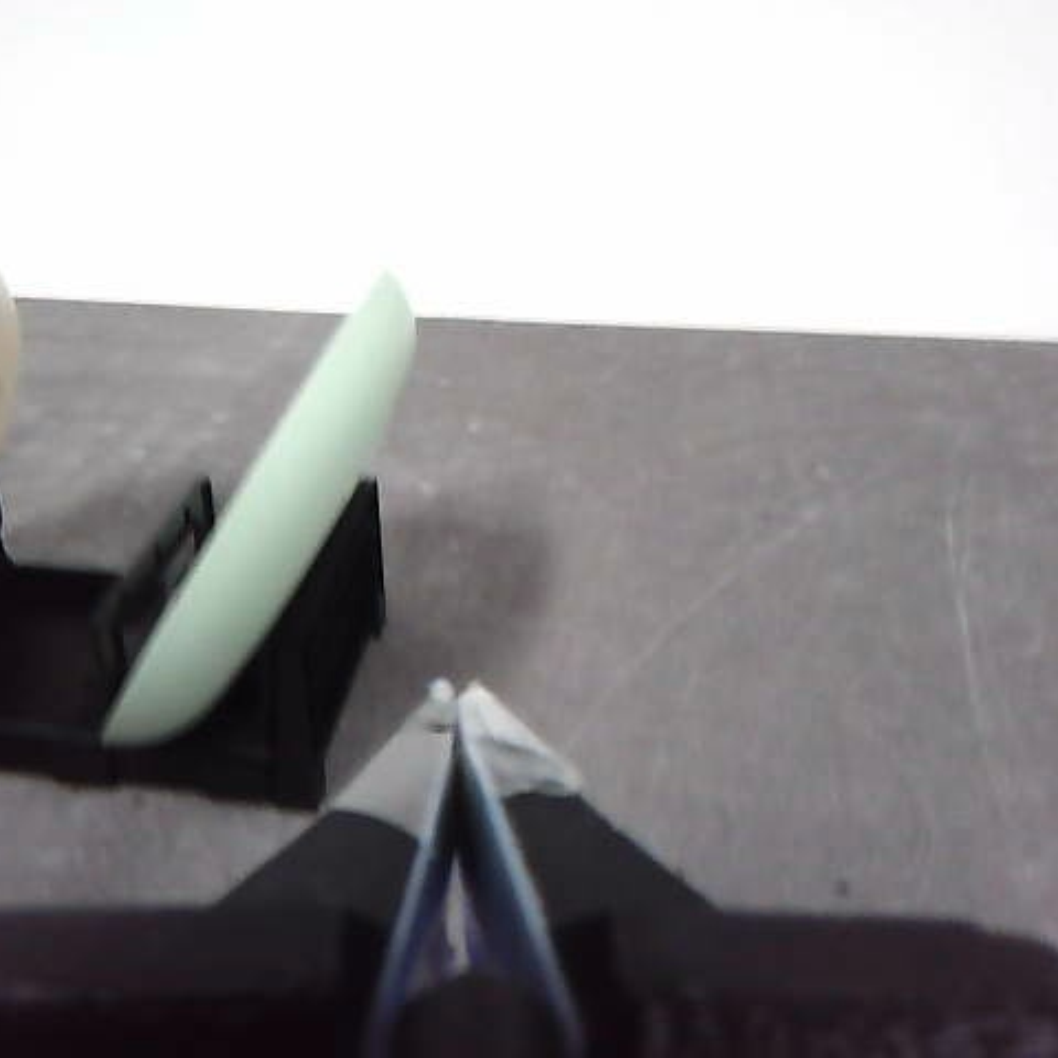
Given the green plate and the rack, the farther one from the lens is the rack.
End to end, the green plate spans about 0.17 m.
